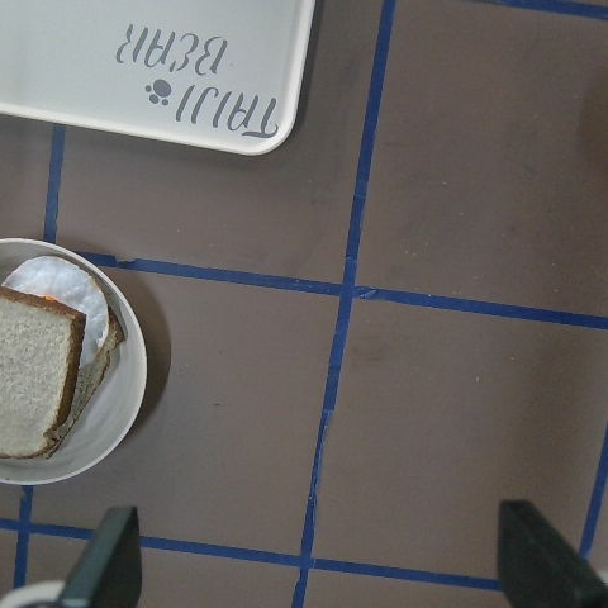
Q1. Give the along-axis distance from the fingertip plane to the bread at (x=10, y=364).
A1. 297 mm

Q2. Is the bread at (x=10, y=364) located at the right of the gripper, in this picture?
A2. no

